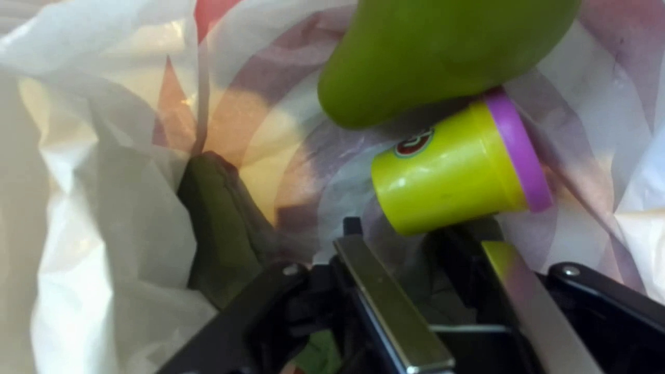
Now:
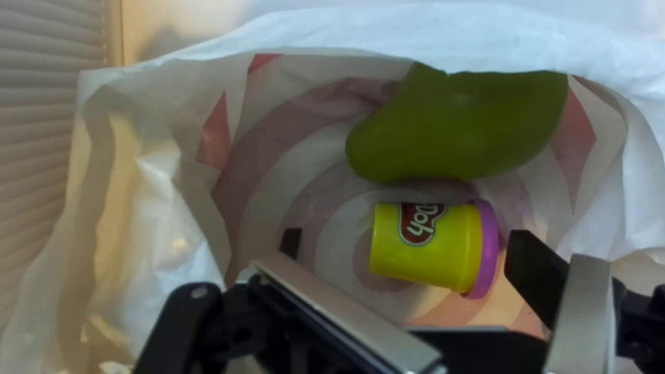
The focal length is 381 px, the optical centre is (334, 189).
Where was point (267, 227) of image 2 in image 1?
[262, 207]
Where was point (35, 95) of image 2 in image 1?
out of view
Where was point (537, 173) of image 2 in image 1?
[591, 84]
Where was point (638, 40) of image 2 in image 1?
out of view
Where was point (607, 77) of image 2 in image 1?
out of view
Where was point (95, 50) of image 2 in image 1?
hidden
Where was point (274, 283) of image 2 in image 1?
on the gripper
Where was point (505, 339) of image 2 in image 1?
on the gripper
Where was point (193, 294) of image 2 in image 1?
on the gripper
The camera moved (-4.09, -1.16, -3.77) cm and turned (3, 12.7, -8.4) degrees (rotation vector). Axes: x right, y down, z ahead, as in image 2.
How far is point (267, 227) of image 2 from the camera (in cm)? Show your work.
Match in image 1: (262, 207)
Lens distortion: small
With the camera's turn undone = (262, 207) rotated by (-3, -12.7, 8.4) degrees = (165, 211)
Shift in x = 165 − 267 = -102 px
Pixels from centre = 165 − 334 = -169 px
Depth = (focal length × move right − pixels from centre × move ahead) ÷ shift = (381 × (-4.09) − (-169) × (-3.77)) ÷ (-102) = (-1558.29 − 637.13) ÷ (-102) = -2195.42 ÷ (-102) = 21.5 cm
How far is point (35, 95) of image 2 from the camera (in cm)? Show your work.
Match in image 1: out of view, so can't triangulate
Estimated depth ≈ 14.3 cm
